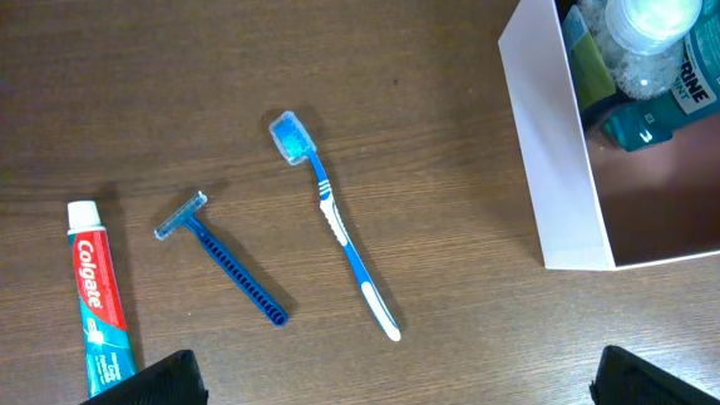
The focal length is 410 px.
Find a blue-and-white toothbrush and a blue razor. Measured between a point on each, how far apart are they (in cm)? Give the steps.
Blue-and-white toothbrush: pixel (291, 137), depth ≈ 30.3 cm
Blue razor: pixel (182, 218), depth ≈ 29.6 cm
Gap in the image plane ≈ 9.9 cm
Depth gap = 30.3 − 29.6 = 0.7 cm
Total distance = √(gap in the image plane² + depth gap²) = √(9.9² + 0.7²) = 9.9 cm
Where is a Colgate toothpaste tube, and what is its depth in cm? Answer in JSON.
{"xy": [109, 356], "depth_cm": 28.1}
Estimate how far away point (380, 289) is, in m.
0.310
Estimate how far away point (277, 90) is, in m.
0.320
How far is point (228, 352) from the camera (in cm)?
29.9
